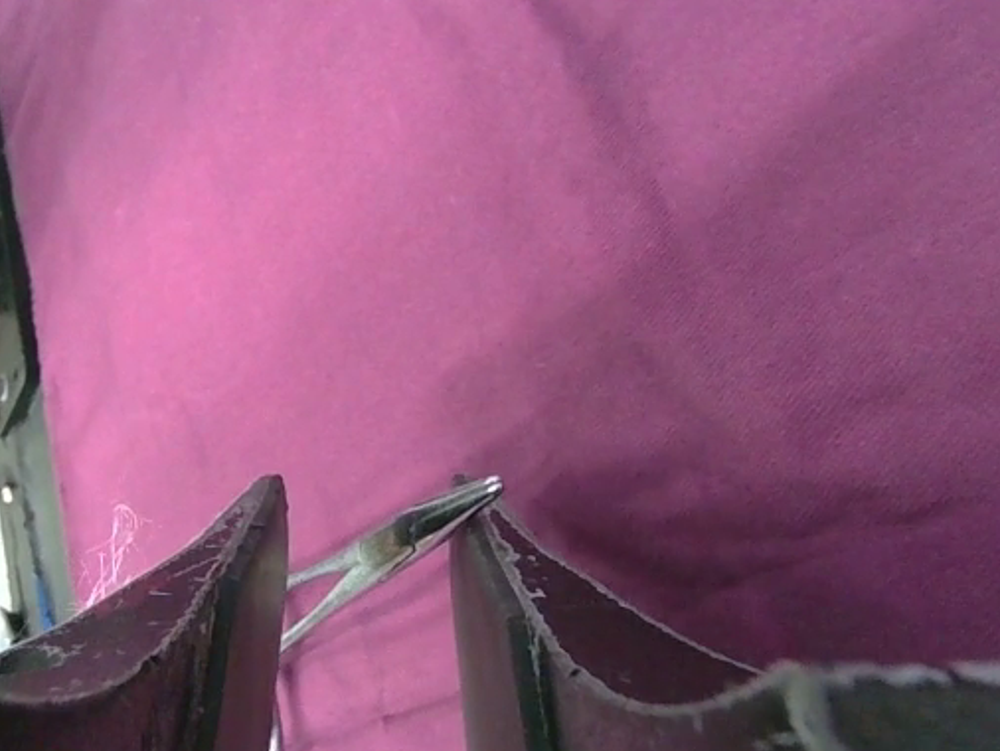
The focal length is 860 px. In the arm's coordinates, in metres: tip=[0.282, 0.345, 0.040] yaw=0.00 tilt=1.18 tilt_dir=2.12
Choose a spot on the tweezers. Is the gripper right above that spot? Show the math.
Tweezers: at (463, 499)
Going straight down, the gripper lands at: (463, 485)
Gap right in the image ≈ 0.023 m
Gap up in the image ≈ 0.001 m
Image right, in the arm's axes = (cos(yaw), sin(yaw)) = (cos(0.00), sin(0.00)) = (1.000, 0.000)
Image up, in the arm's axes = (-sin(yaw), cos(yaw)) = (0.000, 1.000)
Move = gap right × image right + gap up × image up = 0.023 × (1.000, 0.000) + 0.001 × (0.000, 1.000) = (0.023, 0.001) m
Target = tip + move = (0.282, 0.345) + (0.023, 0.001) = (0.305, 0.346) m
Distance to move = √(0.023² + 0.001²) = 0.023 m
Lined up (within 0.02 m)? 0.023 ≥ 0.02, so no
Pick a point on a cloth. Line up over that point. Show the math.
Cloth: at (666, 206)
Going straight down, the gripper lands at: (463, 485)
Gap right in the image ≈ 0.046 m
Gap up in the image ≈ 0.045 m
Image right, in the arm's axes = (cos(yaw), sin(yaw)) = (cos(0.00), sin(0.00)) = (1.000, 0.000)
Image up, in the arm's axes = (-sin(yaw), cos(yaw)) = (0.000, 1.000)
Move = gap right × image right + gap up × image up = 0.046 × (1.000, 0.000) + 0.045 × (0.000, 1.000) = (0.046, 0.045) m
Target = tip + move = (0.282, 0.345) + (0.046, 0.045) = (0.328, 0.390) m
Distance to move = √(0.046² + 0.045²) = 0.064 m
Lined up before the move (within 0.02 m)? 0.064 ≥ 0.02, so no
